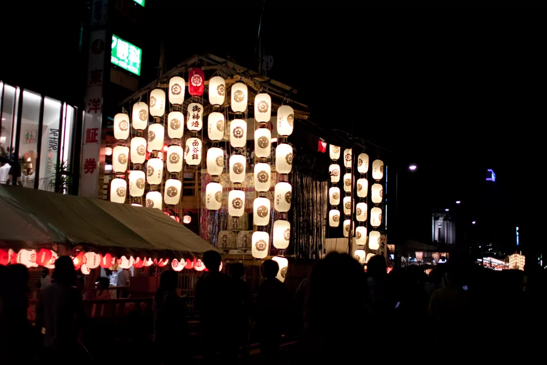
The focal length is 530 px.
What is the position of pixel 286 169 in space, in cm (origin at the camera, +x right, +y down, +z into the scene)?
(43, -42, 1745)

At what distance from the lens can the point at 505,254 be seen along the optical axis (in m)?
57.4

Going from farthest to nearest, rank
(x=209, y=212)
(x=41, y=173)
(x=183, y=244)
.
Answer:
(x=209, y=212) → (x=41, y=173) → (x=183, y=244)

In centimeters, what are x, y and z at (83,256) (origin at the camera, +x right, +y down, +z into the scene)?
(-378, 147, 1063)

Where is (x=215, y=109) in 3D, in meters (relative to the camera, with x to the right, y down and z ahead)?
(-1.96, -2.43, 17.88)

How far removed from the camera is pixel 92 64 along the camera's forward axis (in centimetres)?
1655

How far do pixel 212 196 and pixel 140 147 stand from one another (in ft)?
9.45

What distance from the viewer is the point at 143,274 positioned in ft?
58.4

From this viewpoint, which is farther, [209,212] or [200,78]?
[209,212]

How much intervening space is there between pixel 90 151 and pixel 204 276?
10961mm

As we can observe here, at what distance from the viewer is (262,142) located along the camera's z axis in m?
17.3

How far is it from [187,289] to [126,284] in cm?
246

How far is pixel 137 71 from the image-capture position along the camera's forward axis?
874 inches

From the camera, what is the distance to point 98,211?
1211cm

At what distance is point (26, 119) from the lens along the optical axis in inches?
647

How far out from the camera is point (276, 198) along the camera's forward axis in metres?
17.5

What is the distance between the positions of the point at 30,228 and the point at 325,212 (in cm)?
1572

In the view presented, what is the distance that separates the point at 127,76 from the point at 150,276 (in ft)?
32.2

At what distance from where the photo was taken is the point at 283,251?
18.8 meters

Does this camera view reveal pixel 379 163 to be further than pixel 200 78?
Yes

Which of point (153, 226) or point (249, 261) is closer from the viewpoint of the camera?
point (153, 226)

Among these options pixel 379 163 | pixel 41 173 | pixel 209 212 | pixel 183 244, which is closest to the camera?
pixel 183 244

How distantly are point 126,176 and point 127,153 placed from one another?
252 cm
